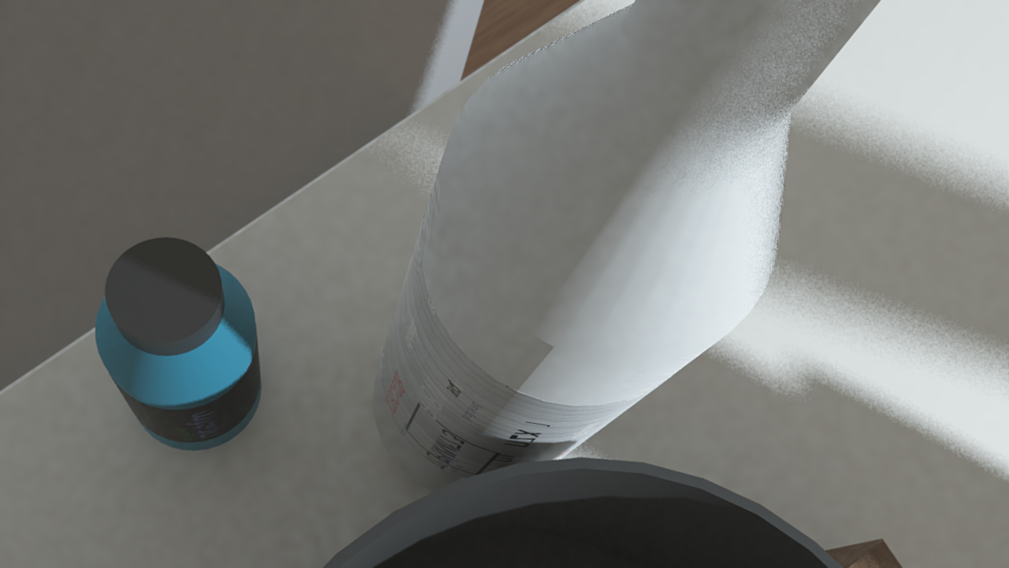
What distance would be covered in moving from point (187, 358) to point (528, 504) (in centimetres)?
11.4

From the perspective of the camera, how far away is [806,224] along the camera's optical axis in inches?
17.58

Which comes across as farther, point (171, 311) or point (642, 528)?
point (642, 528)

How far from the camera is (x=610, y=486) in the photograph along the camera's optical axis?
0.290 metres

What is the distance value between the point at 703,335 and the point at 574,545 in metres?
0.189

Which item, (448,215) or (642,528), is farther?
(642,528)

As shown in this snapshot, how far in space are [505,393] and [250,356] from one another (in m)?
0.102

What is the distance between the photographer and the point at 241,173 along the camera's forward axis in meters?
0.997

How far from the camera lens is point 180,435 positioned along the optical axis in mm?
337

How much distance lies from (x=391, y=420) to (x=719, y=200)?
0.194 metres

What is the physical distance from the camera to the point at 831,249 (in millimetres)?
445

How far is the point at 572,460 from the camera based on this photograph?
0.269 meters

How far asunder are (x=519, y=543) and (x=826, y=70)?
10.57 inches

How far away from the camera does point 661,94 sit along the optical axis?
6.24 inches

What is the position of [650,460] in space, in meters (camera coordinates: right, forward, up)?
(0.057, 0.395, -0.069)

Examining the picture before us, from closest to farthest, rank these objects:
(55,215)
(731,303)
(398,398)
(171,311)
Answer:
(731,303) → (171,311) → (398,398) → (55,215)

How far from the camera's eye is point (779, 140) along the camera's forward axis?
174 mm

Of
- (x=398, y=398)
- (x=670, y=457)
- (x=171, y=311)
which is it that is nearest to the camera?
(x=171, y=311)

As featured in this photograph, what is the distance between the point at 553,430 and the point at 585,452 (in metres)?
0.131

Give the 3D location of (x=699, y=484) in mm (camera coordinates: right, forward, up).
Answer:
(53, 274, -54)

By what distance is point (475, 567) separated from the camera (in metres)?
0.363

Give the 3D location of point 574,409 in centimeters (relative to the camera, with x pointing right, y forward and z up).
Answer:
(1.7, 24.1, -3.0)
